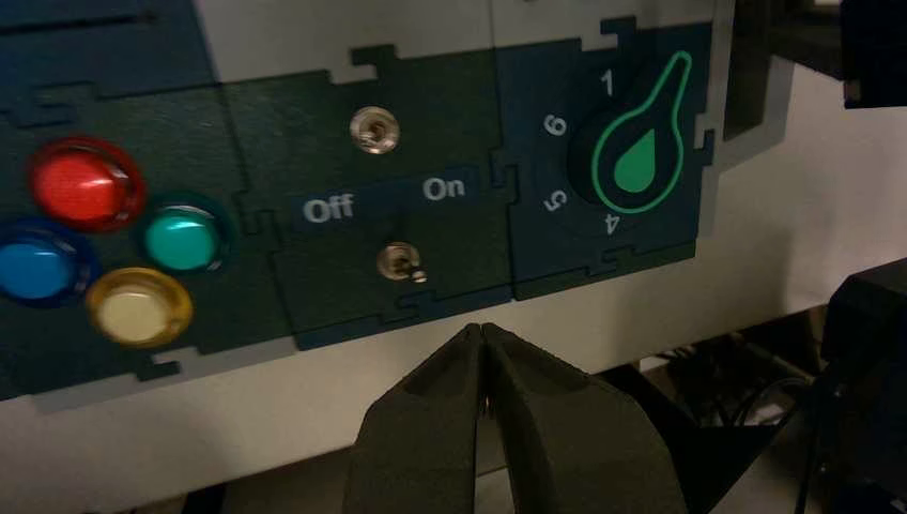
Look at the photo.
### In the real world, how wide is the bottom switch?
(A) 2 centimeters
(B) 5 centimeters
(C) 8 centimeters
(D) 3 centimeters
A

### What's the z-distance of the bottom switch from the camera?
(A) 43 centimeters
(B) 207 centimeters
(C) 20 centimeters
(D) 95 centimeters
C

